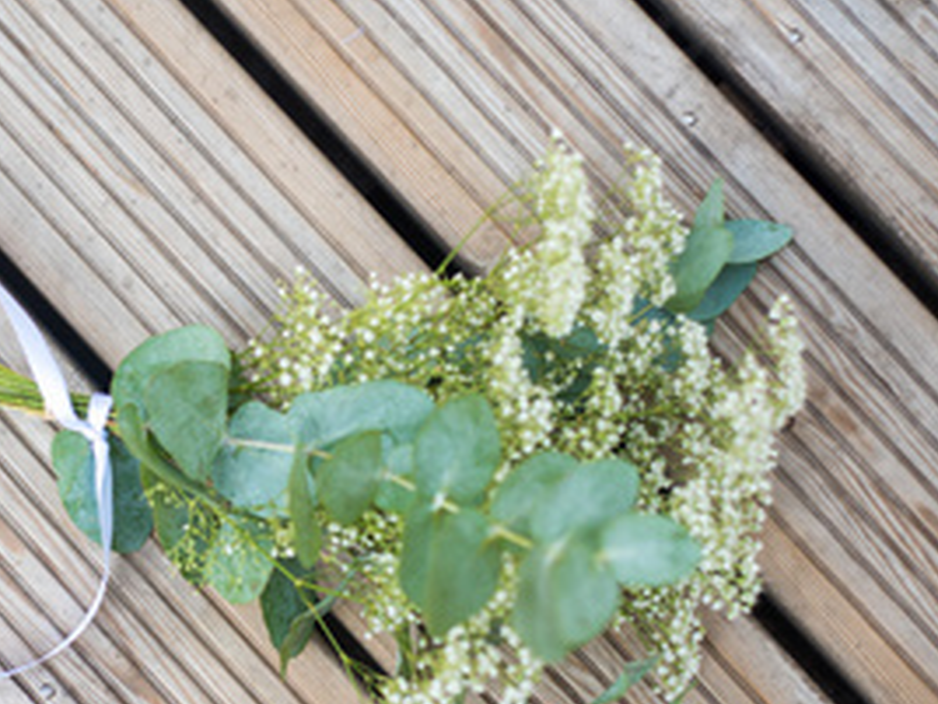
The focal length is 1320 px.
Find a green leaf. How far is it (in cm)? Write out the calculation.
Pixel: (565, 495)
Endpoints: (491, 506), (638, 481)
Apparent size = √((638 − 491)² + (506 − 481)²) = 149 px
True size ≈ 5.0 cm
Depth = focal length × true size / apparent size = 1320 × 5.0 / 149 = 44.3 cm
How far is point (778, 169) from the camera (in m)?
0.645
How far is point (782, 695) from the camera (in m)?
0.638
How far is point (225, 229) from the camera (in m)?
0.642
